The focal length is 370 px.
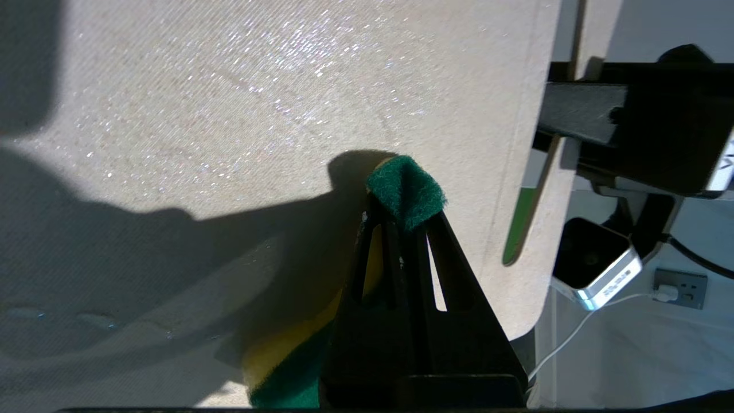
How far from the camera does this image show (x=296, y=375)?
0.121 metres

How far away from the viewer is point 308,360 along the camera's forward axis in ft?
0.404

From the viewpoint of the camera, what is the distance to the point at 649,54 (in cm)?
39.9
